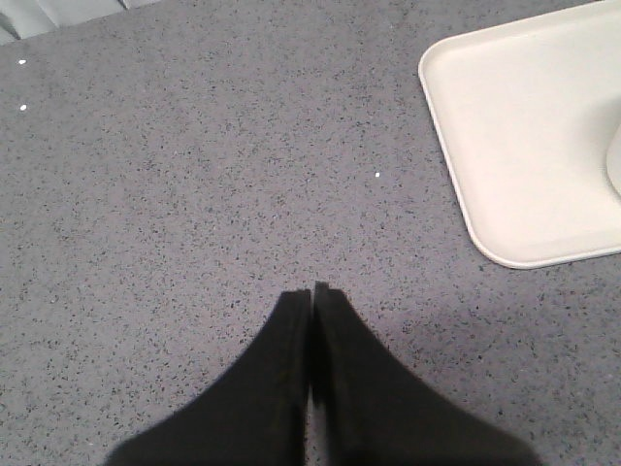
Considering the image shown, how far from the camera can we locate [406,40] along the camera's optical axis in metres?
0.452

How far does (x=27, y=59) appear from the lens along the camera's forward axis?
561 mm

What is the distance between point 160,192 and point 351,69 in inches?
8.26

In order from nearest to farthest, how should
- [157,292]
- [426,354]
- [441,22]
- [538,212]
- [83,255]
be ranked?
[426,354] → [538,212] → [157,292] → [83,255] → [441,22]

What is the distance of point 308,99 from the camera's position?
0.443 metres

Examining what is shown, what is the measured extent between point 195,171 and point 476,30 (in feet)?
0.915

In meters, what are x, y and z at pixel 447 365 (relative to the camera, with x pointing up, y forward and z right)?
(-0.100, 0.309, 0.088)

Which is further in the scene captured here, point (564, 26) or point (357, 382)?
point (564, 26)

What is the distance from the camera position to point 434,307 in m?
0.328

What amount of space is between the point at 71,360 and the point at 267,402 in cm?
35.4

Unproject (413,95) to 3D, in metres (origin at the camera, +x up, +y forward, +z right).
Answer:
(0.102, 0.419, 0.090)

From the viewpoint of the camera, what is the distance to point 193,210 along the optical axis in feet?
1.342

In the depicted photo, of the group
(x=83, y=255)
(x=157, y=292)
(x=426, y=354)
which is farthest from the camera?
(x=83, y=255)

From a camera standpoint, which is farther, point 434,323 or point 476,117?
point 476,117

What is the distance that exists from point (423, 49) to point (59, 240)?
0.370m

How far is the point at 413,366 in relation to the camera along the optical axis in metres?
0.313

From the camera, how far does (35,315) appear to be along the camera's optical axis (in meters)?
0.391

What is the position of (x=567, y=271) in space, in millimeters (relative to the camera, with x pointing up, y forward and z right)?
(-40, 322, 171)

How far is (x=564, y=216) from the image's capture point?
13.30 inches

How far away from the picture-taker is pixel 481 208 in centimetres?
35.3

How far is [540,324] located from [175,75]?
40.5 cm

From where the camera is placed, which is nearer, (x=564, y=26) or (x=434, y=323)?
(x=434, y=323)

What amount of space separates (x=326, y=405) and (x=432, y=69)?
1.271 feet
